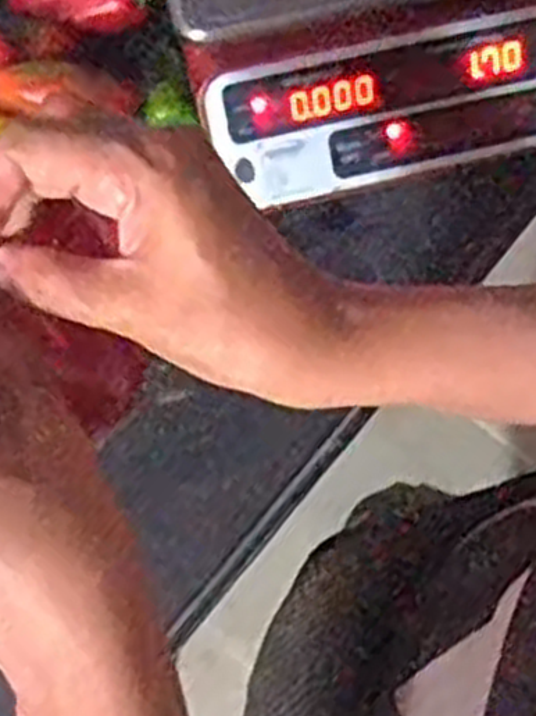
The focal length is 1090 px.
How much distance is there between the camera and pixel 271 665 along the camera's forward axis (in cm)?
46.5

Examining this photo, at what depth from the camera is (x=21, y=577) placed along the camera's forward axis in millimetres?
311

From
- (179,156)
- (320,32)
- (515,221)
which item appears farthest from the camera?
(515,221)

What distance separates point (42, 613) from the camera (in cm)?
31.2

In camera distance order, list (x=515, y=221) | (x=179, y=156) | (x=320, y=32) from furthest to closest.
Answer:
(x=515, y=221), (x=320, y=32), (x=179, y=156)

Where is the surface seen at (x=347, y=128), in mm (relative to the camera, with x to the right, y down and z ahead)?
(46, -132, 616)

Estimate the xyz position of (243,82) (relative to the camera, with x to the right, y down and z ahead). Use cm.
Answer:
(-1.4, -15.4, 59.6)

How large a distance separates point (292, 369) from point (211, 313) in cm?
3.3

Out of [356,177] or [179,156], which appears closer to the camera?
[179,156]

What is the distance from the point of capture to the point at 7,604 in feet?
1.02

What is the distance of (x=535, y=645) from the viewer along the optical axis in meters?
0.31

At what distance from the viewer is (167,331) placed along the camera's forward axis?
339 millimetres

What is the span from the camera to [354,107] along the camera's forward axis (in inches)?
24.04

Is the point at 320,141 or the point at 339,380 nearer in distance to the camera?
the point at 339,380

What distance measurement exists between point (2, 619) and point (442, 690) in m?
0.14

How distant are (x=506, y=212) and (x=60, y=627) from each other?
0.45 m

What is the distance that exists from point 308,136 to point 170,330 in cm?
30.5

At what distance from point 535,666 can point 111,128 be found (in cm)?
19.2

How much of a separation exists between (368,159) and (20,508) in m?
0.38

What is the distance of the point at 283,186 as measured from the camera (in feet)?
2.05

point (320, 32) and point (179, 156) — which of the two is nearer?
point (179, 156)

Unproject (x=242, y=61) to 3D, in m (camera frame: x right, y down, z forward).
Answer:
(-0.014, -0.164, 0.589)

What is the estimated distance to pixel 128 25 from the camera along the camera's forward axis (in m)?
0.66
